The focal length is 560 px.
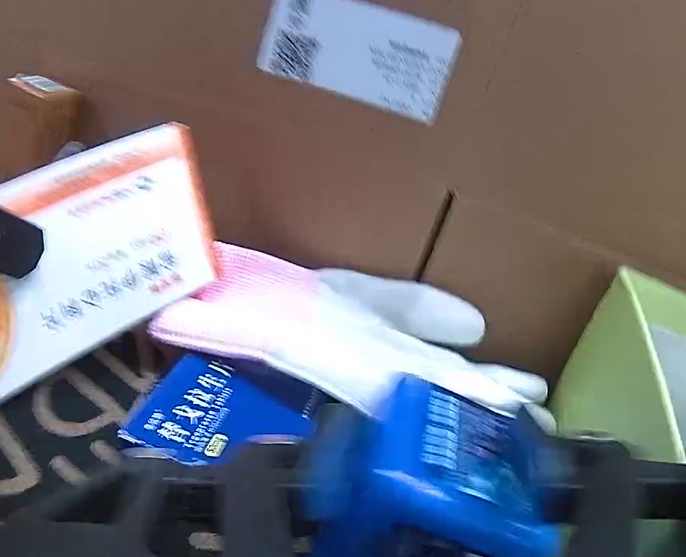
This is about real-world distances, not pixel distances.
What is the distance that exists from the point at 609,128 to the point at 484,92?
5.6 centimetres

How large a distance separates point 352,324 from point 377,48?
0.116 metres

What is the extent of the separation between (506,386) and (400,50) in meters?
0.151

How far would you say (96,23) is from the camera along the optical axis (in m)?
0.249

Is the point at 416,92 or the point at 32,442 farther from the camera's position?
the point at 416,92

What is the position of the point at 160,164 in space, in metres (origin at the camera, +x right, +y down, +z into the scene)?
(-0.070, -0.042, 0.206)

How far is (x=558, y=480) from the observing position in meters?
0.081

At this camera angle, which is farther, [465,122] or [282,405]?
[465,122]

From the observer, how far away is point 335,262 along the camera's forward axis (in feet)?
0.890

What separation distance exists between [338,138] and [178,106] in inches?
3.19

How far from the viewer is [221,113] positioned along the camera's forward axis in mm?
254

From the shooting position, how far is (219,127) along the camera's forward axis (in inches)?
10.12

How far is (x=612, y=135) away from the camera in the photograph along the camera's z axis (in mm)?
216

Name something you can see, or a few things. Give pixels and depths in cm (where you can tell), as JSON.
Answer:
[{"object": "green box", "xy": [632, 342], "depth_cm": 18.2}, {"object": "blue box", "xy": [442, 486]}]

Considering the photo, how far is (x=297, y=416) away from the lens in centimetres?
19.7

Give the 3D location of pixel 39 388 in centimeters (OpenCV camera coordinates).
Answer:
(-11.6, 4.1, 19.0)

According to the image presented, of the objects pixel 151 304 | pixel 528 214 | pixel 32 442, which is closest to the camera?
pixel 32 442

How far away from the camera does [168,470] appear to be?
8.7 centimetres
